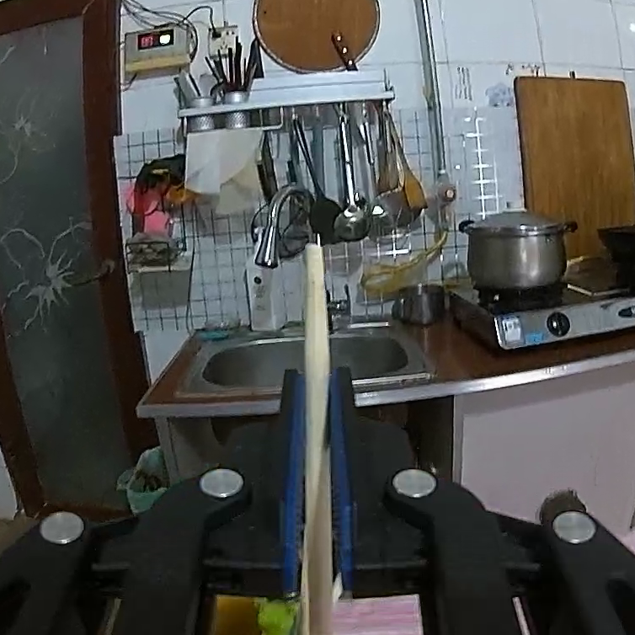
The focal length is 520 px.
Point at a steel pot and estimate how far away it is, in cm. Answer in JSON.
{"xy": [514, 251], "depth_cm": 110.1}
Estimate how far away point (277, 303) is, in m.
1.452
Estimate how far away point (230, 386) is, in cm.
100.7
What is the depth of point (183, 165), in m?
1.355
